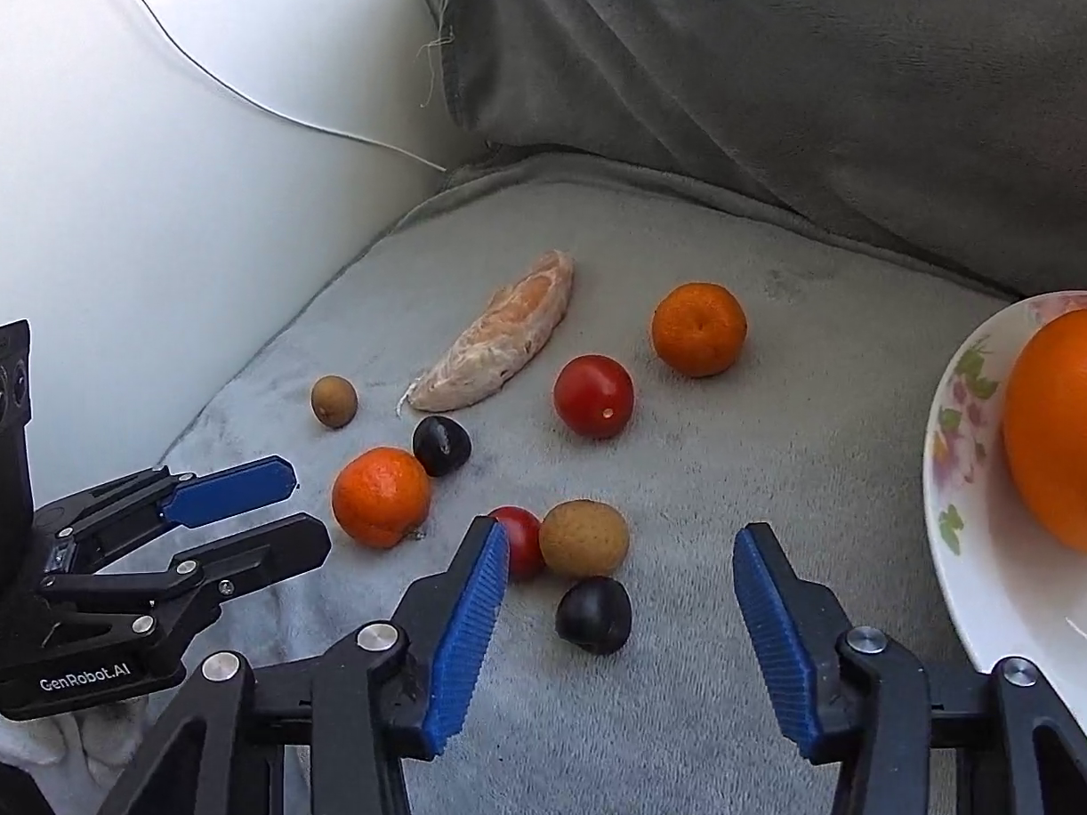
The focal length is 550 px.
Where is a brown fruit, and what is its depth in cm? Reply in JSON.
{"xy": [584, 540], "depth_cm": 16.0}
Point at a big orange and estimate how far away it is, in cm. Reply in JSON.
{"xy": [382, 496], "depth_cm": 18.6}
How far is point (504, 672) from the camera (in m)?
0.157
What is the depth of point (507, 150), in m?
0.385
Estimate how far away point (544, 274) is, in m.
0.258
